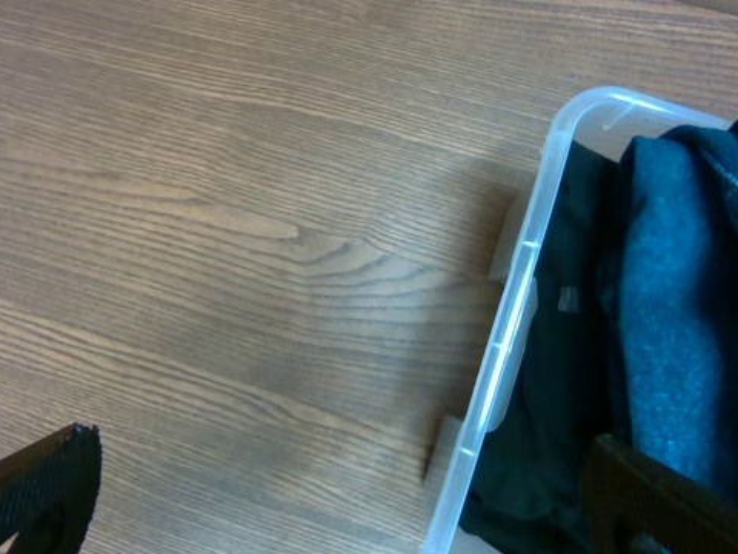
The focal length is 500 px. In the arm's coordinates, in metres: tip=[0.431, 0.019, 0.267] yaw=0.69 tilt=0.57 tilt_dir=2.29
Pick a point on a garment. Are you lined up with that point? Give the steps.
Garment: at (714, 271)
Spot straight below the gripper: (344, 368)
Gap right in the image: about 0.173 m
Gap up in the image: about 0.054 m
Image right, in the arm's axes = (cos(yaw), sin(yaw)) = (cos(0.69), sin(0.69)) = (0.771, 0.637)
Image up, in the arm's axes = (-sin(yaw), cos(yaw)) = (-0.637, 0.771)
Move = gap right * image right + gap up * image up = 0.173 * (0.771, 0.637) + 0.054 * (-0.637, 0.771) = (0.099, 0.152) m
New position = tip + move = (0.431, 0.019) + (0.099, 0.152) = (0.530, 0.171) m
Length of the move = sqrt(0.099^2 + 0.152^2) = 0.181 m
Lined up (within 0.02 m)? 0.181 >= 0.02, so no
